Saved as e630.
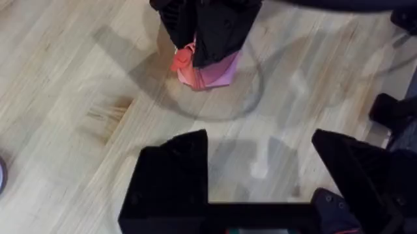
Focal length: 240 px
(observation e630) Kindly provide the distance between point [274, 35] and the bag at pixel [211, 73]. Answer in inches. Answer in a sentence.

Taking depth into account, point [274, 35] and the bag at pixel [211, 73] are 5.4 in apart.

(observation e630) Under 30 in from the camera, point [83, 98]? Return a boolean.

true

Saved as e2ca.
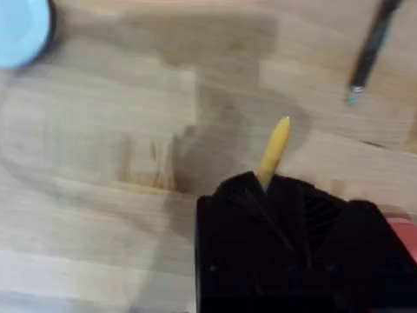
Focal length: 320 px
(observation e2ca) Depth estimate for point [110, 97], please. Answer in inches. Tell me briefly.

The depth of point [110, 97] is 11.1 in.

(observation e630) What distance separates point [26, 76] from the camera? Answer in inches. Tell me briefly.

Point [26, 76] appears at a camera distance of 13.1 in.

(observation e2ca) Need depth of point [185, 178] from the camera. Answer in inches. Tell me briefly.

Point [185, 178] sits 12.4 in from the camera.

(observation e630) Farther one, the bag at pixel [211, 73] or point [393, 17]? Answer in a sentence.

Checking the bag at pixel [211, 73] against point [393, 17], the farther from the camera turns out to be point [393, 17].

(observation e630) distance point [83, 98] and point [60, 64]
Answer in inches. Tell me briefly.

The distance of point [83, 98] from point [60, 64] is about 2.4 in.

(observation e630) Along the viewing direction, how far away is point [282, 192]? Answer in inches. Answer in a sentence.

Seen from the camera, point [282, 192] lies at a depth of 13.0 in.

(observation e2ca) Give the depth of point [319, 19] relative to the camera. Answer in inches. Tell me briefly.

The camera is separated from point [319, 19] by 11.7 in.

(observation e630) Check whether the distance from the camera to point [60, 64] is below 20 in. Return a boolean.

true

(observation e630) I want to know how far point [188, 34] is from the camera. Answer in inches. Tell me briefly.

The range from the camera to point [188, 34] is 9.8 in.

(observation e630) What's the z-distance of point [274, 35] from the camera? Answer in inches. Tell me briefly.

Point [274, 35] appears at a camera distance of 14.5 in.

